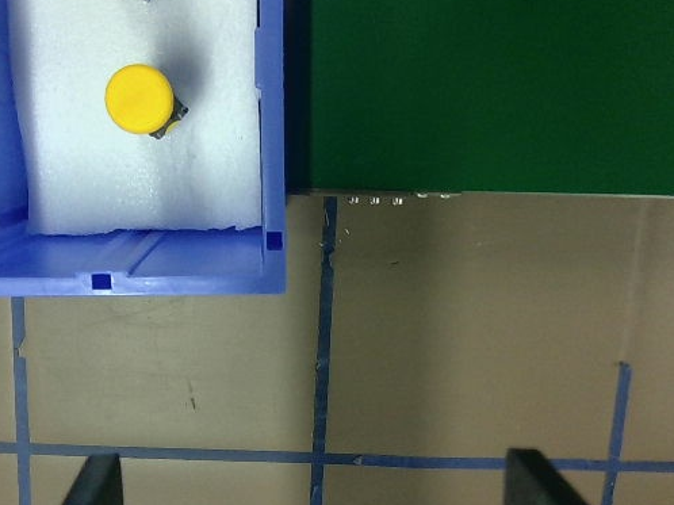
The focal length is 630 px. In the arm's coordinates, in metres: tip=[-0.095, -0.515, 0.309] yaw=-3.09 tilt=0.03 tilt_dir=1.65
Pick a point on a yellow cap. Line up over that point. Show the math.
Yellow cap: pixel (140, 96)
Spot straight below the gripper: (284, 298)
Offset right in the picture ≈ -0.079 m
Offset up in the picture ≈ 0.112 m
Picture right, in the arm's axes = (cos(yaw), sin(yaw)) = (cos(-3.09), sin(-3.09)) = (-0.999, -0.052)
Picture up, in the arm's axes = (-sin(yaw), cos(yaw)) = (0.052, -0.999)
Move = offset right · picture right + offset up · picture up = -0.079 · (-0.999, -0.052) + 0.112 · (0.052, -0.999) = (0.085, -0.108) m
New position = tip + move = (-0.095, -0.515) + (0.085, -0.108) = (-0.010, -0.623) m
Distance to move = √(0.085² + (-0.108)²) = 0.137 m
Lined up already (within 0.02 m)? 0.137 ≥ 0.02, so no
